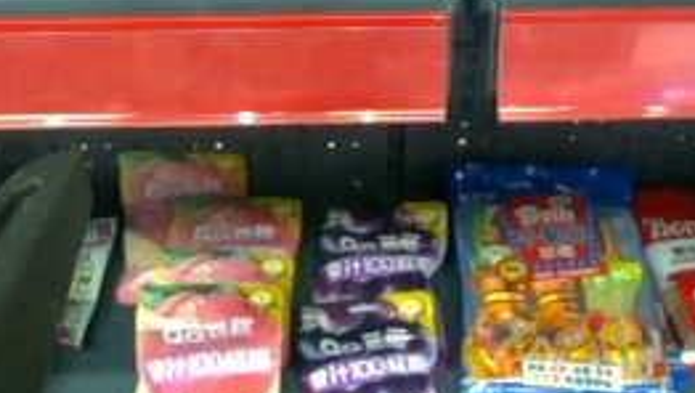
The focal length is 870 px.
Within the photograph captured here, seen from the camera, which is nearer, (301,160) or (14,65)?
(14,65)

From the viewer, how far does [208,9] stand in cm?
31.8

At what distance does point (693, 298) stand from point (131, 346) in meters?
0.453

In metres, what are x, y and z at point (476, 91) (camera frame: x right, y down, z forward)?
(0.050, -0.040, 0.338)

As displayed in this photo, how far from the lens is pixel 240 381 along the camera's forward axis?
2.149ft

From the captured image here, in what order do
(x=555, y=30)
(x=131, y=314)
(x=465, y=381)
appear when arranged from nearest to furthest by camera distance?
1. (x=555, y=30)
2. (x=465, y=381)
3. (x=131, y=314)

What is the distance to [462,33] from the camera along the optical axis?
32.8 cm

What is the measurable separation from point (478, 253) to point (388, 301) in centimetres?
8.4

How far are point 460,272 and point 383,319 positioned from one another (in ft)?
0.241

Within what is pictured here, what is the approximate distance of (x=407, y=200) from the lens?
0.788m

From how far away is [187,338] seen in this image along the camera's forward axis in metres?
0.674

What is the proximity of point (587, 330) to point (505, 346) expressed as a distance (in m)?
0.067

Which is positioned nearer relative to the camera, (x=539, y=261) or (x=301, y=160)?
(x=539, y=261)

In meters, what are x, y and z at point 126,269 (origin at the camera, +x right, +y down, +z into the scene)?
(-0.189, 0.063, 0.759)

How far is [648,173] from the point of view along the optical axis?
79.5cm

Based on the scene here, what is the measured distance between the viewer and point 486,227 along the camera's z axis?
73.5cm

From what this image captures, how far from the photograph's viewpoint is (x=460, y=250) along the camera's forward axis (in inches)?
28.47
